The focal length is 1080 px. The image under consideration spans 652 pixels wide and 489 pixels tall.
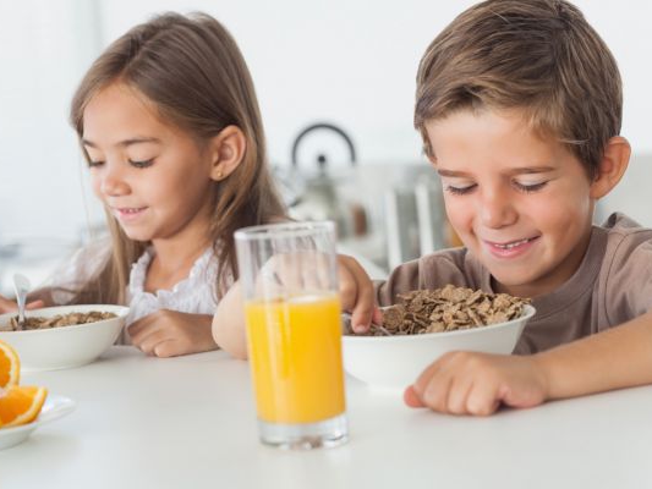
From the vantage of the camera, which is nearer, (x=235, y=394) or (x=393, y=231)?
(x=235, y=394)

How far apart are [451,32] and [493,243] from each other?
0.29 metres

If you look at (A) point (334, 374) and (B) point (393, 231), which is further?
(B) point (393, 231)

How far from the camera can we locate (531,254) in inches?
54.7

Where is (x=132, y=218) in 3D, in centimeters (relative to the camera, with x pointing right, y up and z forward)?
(-33, 5, 186)

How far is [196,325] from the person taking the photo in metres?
1.51

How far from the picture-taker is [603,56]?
1.41 meters

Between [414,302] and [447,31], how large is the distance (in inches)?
16.6

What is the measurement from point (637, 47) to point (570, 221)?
110 inches

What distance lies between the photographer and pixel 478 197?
4.46 feet

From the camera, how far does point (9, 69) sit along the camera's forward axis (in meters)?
4.75

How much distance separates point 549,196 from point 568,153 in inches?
2.4

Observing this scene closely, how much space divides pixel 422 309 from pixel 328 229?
34 cm

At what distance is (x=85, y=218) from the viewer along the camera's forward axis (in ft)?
16.4

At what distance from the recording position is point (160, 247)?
6.52ft

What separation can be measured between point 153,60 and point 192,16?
0.19 metres

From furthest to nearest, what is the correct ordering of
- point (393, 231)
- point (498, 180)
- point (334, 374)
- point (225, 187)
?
point (393, 231), point (225, 187), point (498, 180), point (334, 374)

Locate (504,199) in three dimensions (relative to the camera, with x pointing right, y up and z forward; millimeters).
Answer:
(221, 55, 1344)

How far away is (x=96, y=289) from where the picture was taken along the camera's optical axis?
83.2 inches

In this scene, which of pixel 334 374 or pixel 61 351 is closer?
pixel 334 374

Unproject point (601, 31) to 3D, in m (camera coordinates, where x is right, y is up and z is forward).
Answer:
(1.01, 0.78, 4.01)

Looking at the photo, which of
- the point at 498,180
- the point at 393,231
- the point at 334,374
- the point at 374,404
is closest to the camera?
the point at 334,374

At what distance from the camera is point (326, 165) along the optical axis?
4.18 m
